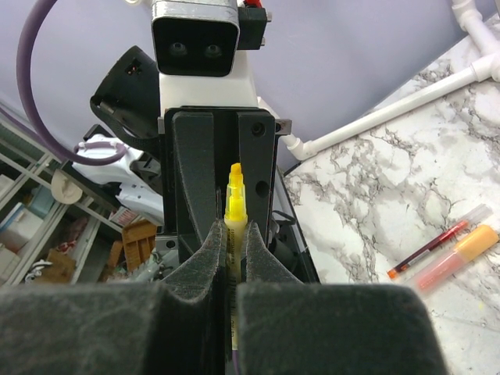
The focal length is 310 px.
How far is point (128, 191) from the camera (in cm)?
47.2
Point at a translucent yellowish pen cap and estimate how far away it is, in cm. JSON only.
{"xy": [235, 202], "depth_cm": 13.3}
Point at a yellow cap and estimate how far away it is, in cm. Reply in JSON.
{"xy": [481, 238], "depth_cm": 33.2}
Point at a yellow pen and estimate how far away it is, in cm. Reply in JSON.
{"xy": [235, 218], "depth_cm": 13.3}
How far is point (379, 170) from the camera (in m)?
0.52
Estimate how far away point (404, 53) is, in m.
0.62
